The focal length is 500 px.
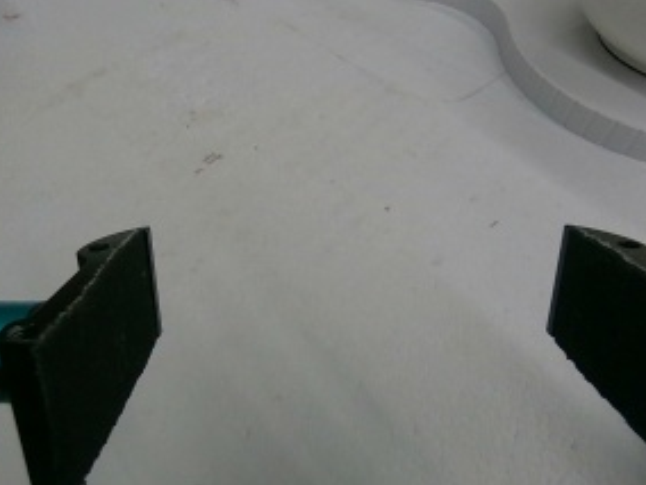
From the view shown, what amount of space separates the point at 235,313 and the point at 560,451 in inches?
4.49

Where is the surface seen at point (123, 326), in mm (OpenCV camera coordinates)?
(-35, 15, 86)

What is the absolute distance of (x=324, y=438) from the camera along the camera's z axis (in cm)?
15.6

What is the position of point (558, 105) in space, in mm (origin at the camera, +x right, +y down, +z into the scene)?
(114, -66, 242)

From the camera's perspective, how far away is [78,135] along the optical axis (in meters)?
0.232

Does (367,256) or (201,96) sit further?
(201,96)

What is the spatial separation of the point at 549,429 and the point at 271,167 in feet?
0.481

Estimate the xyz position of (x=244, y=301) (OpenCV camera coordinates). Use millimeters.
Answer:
(-29, 22, 181)

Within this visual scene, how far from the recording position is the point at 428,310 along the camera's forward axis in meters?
0.183

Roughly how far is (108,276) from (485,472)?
0.127 meters

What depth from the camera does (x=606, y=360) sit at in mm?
90

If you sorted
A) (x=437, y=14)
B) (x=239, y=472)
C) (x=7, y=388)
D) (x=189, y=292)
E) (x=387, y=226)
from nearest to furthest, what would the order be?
(x=7, y=388) < (x=239, y=472) < (x=189, y=292) < (x=387, y=226) < (x=437, y=14)

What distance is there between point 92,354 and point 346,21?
0.269m

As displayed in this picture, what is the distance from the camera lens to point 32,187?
0.212m

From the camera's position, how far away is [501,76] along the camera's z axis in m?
0.266

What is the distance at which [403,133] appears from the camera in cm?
23.8

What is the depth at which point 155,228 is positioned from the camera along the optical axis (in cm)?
19.9

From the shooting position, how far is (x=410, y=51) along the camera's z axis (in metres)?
0.277

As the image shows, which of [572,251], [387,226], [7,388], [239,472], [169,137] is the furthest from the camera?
[169,137]

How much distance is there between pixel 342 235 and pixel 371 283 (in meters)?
0.025

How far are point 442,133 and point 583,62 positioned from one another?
85mm

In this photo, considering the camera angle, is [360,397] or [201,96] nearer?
[360,397]
